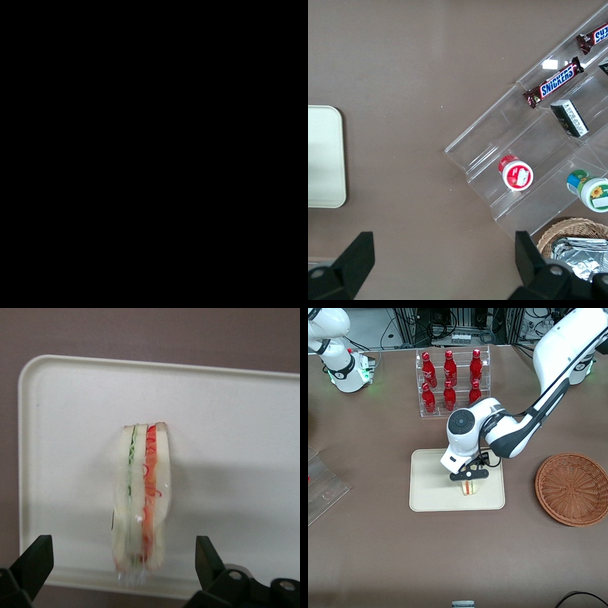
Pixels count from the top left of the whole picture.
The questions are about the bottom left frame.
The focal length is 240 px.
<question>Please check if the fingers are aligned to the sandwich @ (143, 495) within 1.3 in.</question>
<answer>Yes</answer>
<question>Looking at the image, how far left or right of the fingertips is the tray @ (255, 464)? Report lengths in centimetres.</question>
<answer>It's 13.4 cm to the right.</answer>
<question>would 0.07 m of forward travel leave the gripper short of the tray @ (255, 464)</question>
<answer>Yes</answer>
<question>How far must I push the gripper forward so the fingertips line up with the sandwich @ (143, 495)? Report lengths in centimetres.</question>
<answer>That'd be 4.5 cm.</answer>
